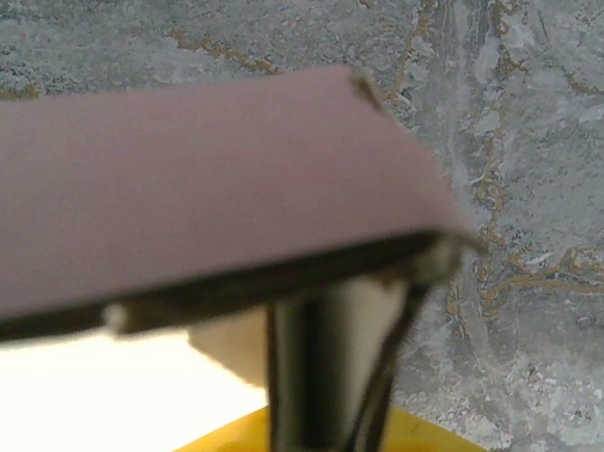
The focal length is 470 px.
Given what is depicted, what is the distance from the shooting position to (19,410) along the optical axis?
13.3cm

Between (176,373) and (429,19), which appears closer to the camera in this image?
(176,373)

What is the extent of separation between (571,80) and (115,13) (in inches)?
6.14

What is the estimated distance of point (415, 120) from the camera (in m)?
0.156

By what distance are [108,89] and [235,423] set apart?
0.363ft

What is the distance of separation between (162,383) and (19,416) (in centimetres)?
4.0

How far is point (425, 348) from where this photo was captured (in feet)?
0.485

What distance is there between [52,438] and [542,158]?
0.590ft

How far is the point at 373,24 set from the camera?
0.158m

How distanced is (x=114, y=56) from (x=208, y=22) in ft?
0.102

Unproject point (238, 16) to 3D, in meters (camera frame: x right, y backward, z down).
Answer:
(-0.020, -0.152, -0.067)

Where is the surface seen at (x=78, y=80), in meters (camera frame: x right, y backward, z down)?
(-0.067, -0.144, -0.044)

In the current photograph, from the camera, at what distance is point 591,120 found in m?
0.165

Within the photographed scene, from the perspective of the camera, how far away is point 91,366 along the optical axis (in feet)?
0.447

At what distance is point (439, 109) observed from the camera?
6.20 inches

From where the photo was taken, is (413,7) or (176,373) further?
(413,7)

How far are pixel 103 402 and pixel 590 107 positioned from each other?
7.48 inches

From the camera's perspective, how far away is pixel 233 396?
0.139 meters

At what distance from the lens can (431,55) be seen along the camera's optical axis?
0.523 feet

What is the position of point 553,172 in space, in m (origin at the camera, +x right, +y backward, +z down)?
(0.088, -0.160, -0.019)
